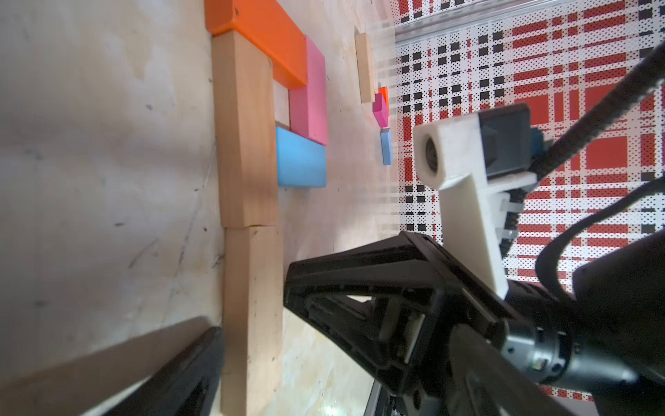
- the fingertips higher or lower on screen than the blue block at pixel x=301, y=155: Lower
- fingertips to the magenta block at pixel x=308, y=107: Left: 2 cm, up: 7 cm and forward: 9 cm
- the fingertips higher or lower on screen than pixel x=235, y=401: Higher
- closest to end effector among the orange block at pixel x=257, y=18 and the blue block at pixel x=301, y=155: The blue block
